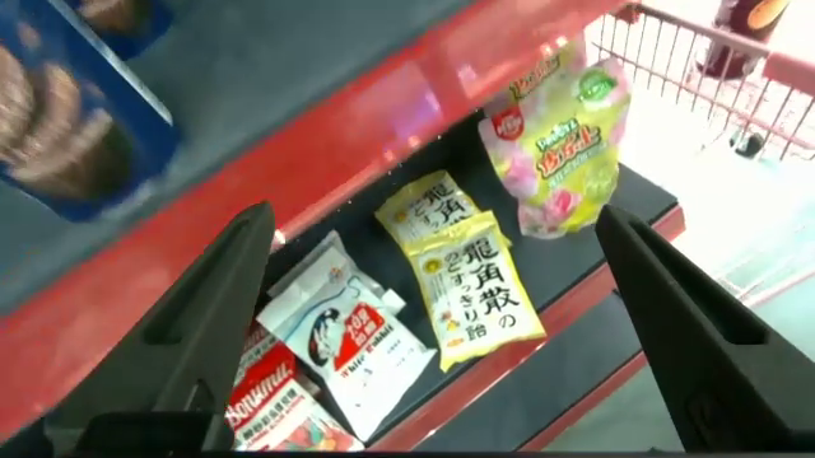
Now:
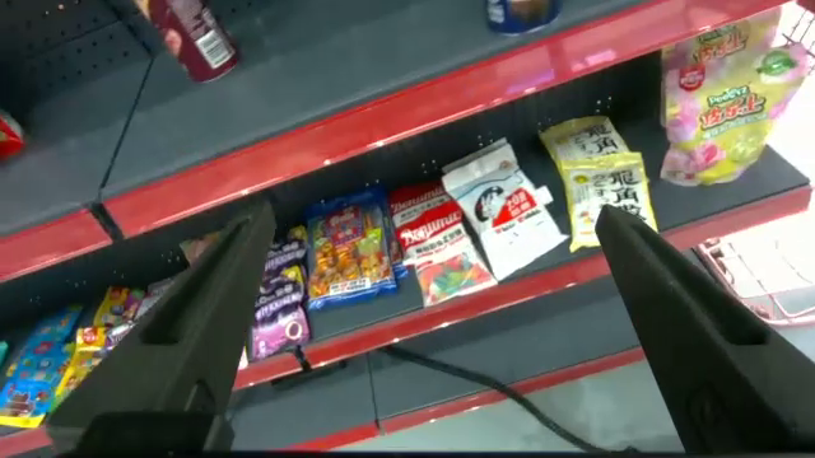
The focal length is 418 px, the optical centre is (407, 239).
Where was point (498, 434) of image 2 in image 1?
out of view
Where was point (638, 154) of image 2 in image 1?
[490, 213]
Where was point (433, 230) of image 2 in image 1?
[260, 399]
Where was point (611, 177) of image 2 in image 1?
[466, 253]
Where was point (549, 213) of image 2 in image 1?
[404, 324]
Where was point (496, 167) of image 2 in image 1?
[325, 280]
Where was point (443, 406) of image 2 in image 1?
out of view
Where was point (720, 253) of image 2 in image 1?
hidden
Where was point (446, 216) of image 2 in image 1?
[273, 374]
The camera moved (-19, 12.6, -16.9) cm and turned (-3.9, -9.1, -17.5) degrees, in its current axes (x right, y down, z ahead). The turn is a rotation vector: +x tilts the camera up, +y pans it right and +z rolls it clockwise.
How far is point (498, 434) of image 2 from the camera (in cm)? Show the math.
In image 1: out of view, so can't triangulate
Depth by eye ≈ 100.2 cm
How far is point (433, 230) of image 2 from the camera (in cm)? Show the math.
In image 1: (260, 399)
Lens distortion: small
Corrected for the turn = (260, 399) rotated by (3.9, 9.1, 17.5) degrees = (299, 323)
Disparity in x = 299 − 433 = -134 px
Pixels from centre = 299 − 407 = -108 px
Depth = (focal length × move right − pixels from centre × move ahead) / disparity = (418 × (-19) − (-108) × (-16.9)) / (-134) = (-7942 − 1825.2) / (-134) = -9767.2 / (-134) = 72.9 cm
